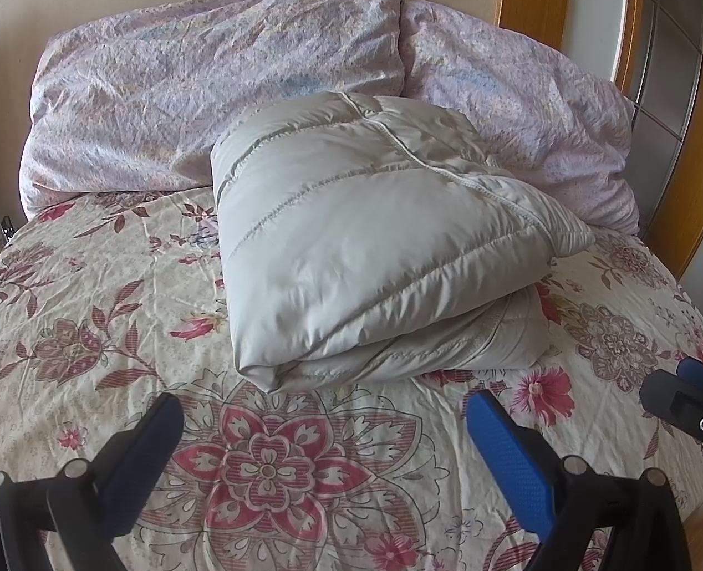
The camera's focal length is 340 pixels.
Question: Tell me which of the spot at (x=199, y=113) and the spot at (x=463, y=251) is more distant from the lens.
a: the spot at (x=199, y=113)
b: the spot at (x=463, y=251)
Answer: a

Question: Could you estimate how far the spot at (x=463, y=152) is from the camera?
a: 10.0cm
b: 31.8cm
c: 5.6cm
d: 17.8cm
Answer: b

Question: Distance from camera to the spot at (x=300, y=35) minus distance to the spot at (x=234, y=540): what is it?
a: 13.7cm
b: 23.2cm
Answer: b

